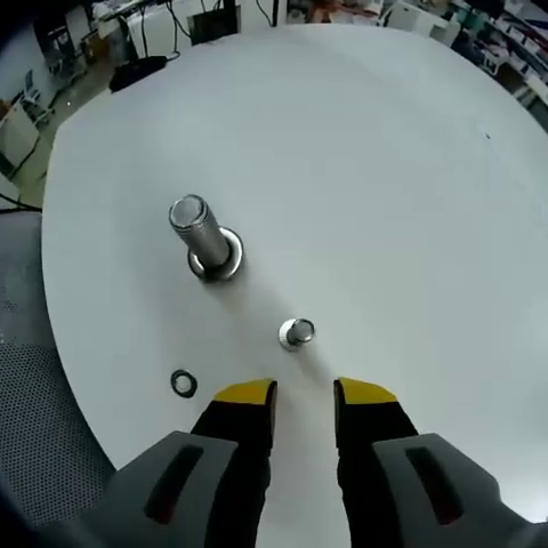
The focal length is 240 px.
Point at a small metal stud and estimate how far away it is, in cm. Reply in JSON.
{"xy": [296, 333], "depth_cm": 14.2}
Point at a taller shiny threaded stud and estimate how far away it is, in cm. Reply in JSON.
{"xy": [204, 238], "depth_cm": 10.7}
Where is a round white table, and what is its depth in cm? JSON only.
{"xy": [393, 172], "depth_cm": 19.1}
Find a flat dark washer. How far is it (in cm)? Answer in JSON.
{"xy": [183, 383], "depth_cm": 13.2}
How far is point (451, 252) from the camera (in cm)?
17.2
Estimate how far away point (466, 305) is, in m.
0.160
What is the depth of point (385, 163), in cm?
19.4
